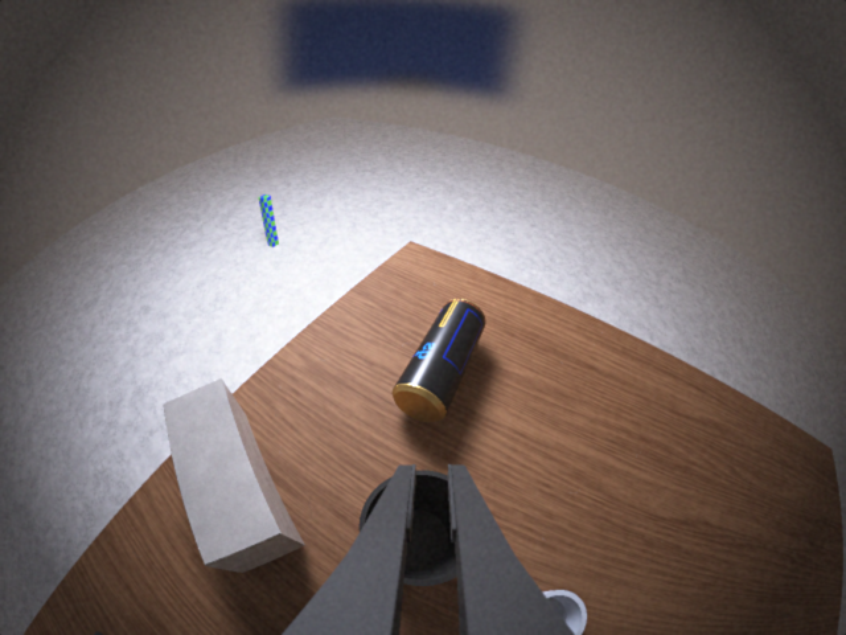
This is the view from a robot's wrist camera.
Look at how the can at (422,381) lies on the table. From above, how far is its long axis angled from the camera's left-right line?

66 deg

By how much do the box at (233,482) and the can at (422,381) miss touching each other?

13.3 cm

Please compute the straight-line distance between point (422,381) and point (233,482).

17.1 cm

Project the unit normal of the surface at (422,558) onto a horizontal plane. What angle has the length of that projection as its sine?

0 deg

